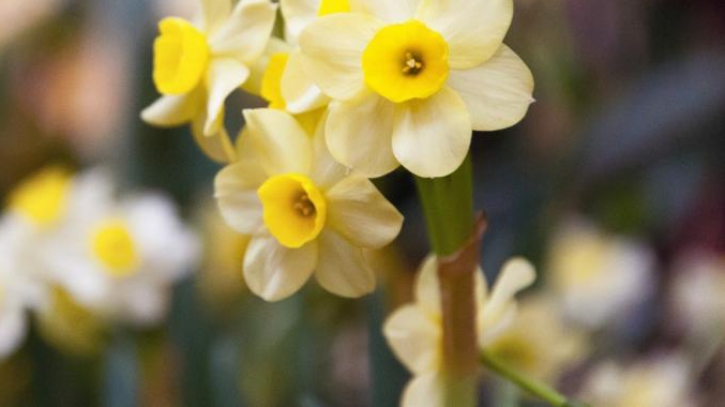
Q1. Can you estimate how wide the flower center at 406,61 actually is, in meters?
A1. 0.014 m

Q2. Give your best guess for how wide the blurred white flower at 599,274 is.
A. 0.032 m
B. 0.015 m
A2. A

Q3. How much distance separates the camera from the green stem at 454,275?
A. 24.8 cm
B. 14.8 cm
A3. A

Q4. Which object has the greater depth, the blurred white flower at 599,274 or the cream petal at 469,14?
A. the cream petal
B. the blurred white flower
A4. B

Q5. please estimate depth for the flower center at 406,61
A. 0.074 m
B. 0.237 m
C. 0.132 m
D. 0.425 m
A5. B

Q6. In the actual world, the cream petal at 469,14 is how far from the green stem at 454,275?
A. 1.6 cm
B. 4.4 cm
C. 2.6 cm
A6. B

